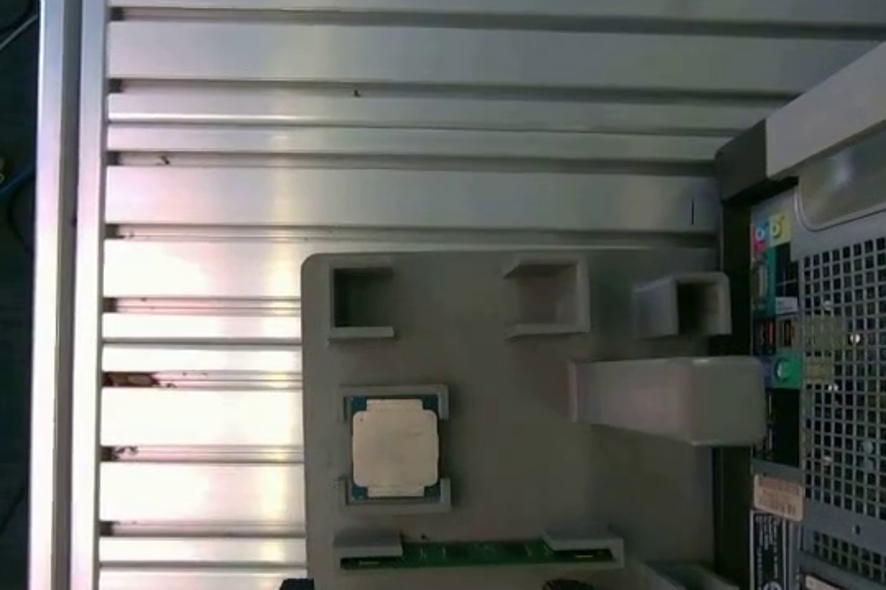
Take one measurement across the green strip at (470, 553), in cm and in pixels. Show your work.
Real size: about 13.1 cm
Endpoints: (347, 557), (608, 550)
Size in pixels = sqrt((608 - 347)^2 + (557 - 550)^2) = 261 px
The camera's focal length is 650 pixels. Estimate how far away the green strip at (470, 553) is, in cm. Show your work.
Depth = focal length * real size / size in pixels = 650 * 13.1 / 261 = 32.6 cm
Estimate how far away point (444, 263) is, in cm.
34.5
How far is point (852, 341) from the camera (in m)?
0.266
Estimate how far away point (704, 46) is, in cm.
35.8
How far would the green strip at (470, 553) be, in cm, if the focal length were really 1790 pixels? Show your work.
Depth = focal length * real size / size in pixels = 1790 * 13.1 / 261 = 89.8 cm
